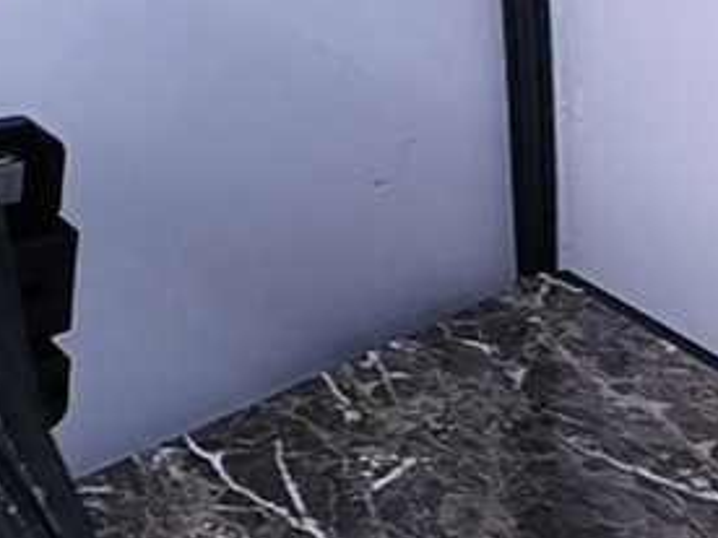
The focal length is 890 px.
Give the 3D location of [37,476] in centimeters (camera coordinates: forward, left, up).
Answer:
(11.8, 4.5, -2.9)

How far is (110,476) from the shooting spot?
0.61 m

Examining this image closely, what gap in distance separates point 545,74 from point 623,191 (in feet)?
0.40

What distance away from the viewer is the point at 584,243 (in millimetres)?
779

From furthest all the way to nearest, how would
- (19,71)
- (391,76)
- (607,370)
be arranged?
(391,76) → (607,370) → (19,71)

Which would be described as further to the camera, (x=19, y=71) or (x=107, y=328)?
(x=107, y=328)

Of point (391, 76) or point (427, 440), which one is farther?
point (391, 76)

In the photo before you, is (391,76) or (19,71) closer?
(19,71)

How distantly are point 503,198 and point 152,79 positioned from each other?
1.146 ft

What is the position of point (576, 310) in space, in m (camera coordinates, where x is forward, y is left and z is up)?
(0.725, -0.180, -0.035)

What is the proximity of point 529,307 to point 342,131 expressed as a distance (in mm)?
216

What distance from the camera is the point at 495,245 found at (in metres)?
0.82

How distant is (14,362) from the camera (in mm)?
128

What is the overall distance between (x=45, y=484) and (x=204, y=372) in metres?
0.59

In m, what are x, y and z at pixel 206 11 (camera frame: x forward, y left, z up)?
(0.592, 0.105, 0.177)

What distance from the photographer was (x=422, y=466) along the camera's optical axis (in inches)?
23.08

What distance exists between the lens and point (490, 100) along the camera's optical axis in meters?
0.75

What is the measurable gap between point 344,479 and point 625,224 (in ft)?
1.06

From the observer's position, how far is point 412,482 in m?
0.57

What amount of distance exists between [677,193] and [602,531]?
0.28 meters

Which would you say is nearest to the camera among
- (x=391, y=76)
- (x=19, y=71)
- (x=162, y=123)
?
(x=19, y=71)

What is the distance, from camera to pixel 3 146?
0.17 meters

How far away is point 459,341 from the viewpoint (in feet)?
2.33
